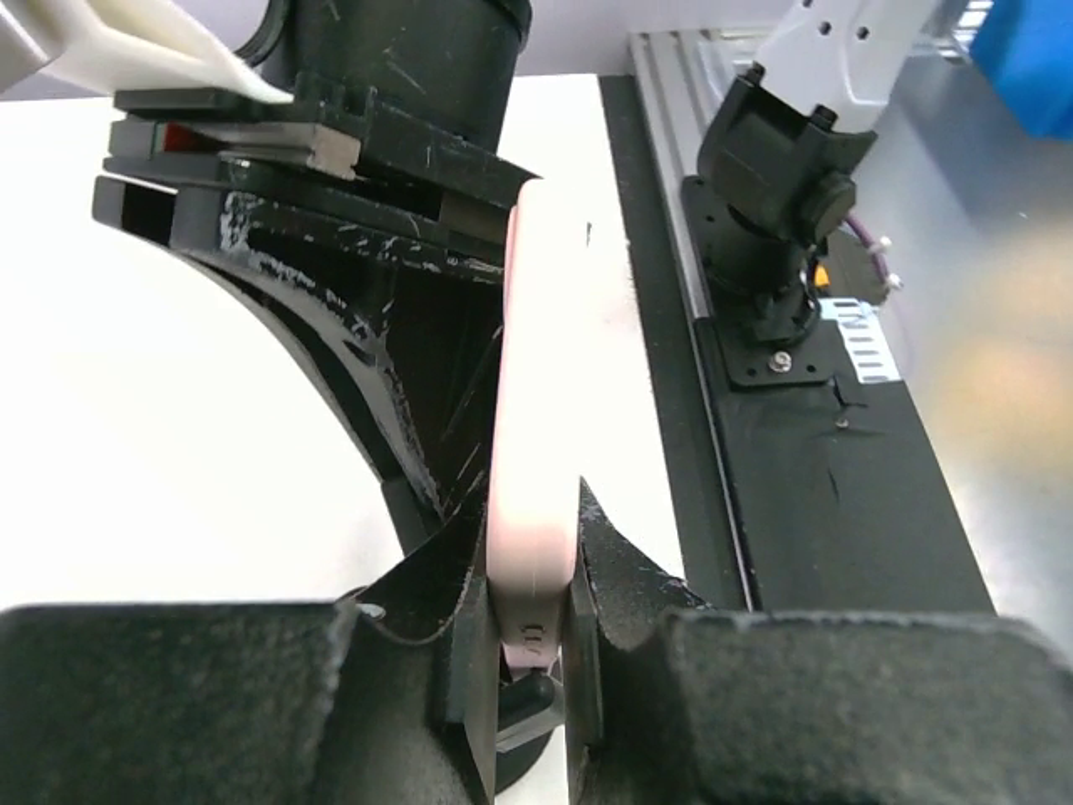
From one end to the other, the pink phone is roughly 83 millimeters.
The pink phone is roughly 11 millimeters across.
